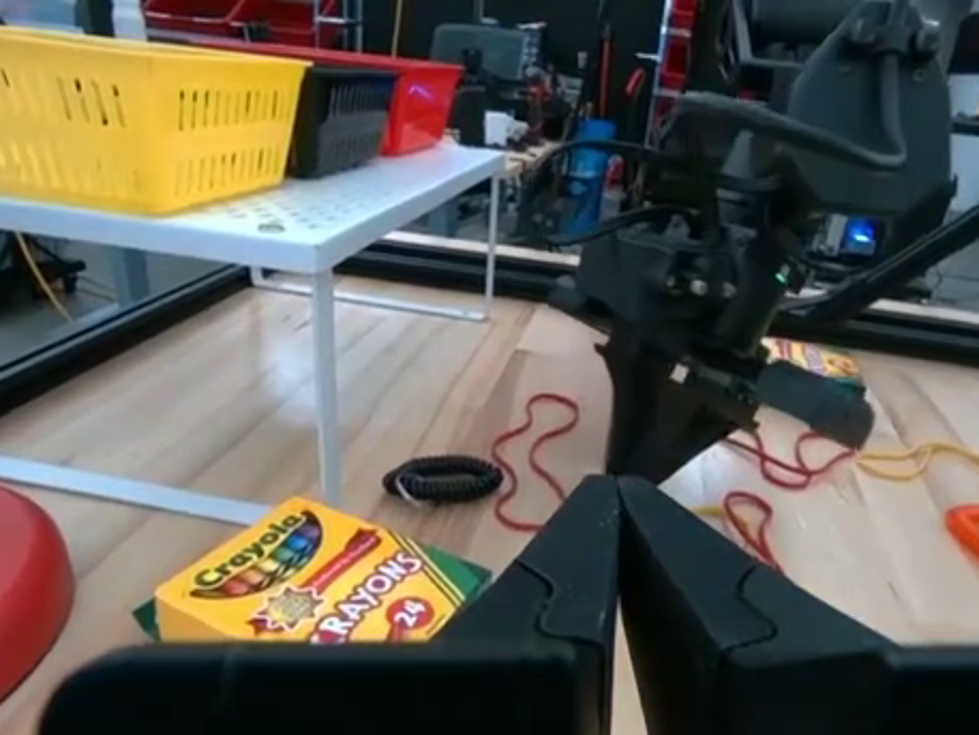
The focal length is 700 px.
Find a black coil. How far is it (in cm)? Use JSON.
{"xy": [442, 478], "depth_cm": 35.6}
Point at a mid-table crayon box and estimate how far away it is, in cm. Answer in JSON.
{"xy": [318, 577], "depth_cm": 25.3}
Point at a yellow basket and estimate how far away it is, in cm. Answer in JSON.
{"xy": [50, 116], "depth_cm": 25.0}
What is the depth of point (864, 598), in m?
0.32
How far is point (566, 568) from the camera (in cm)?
7.4
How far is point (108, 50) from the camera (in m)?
0.24
